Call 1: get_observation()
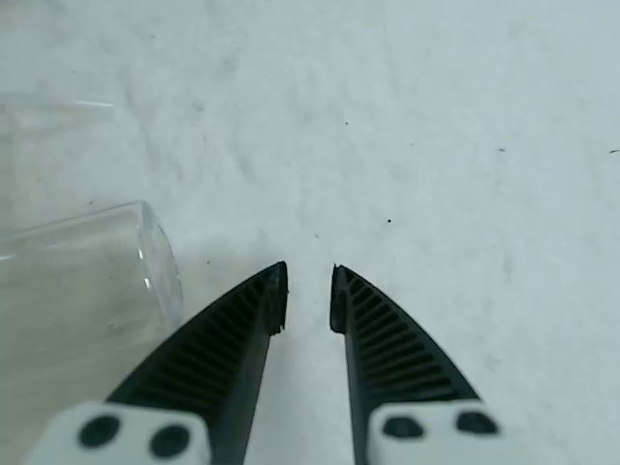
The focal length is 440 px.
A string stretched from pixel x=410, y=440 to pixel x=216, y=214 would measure 103 millimetres.
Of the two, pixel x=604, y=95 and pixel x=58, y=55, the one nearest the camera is pixel x=58, y=55.
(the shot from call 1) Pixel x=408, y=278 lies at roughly 157 millimetres from the camera.
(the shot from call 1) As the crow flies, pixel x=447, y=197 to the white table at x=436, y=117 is 32 millimetres.
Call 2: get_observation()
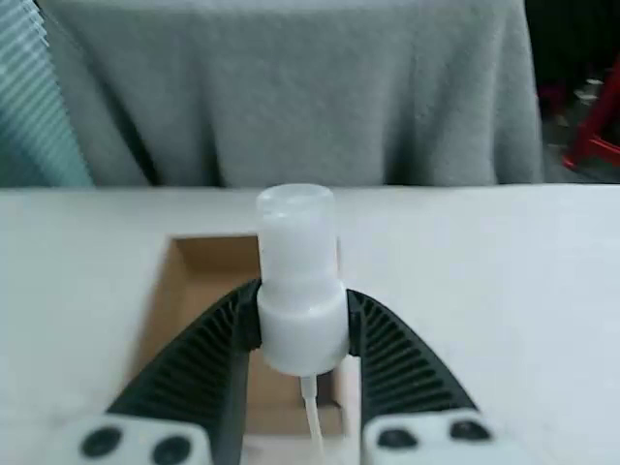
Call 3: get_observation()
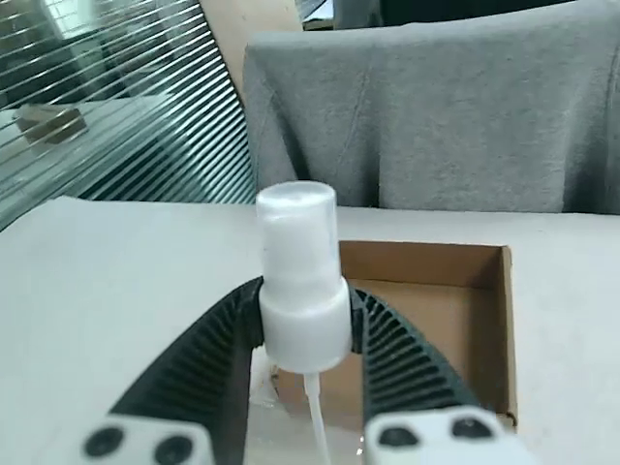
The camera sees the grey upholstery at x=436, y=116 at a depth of 453 millimetres.
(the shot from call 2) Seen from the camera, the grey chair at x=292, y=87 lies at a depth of 454 millimetres.
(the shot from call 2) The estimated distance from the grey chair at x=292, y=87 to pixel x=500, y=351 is 322 millimetres.
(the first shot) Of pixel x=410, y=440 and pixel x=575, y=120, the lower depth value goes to pixel x=410, y=440.
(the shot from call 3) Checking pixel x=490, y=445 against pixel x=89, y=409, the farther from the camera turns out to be pixel x=89, y=409.
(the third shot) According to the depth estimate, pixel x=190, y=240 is 547 millimetres from the camera.
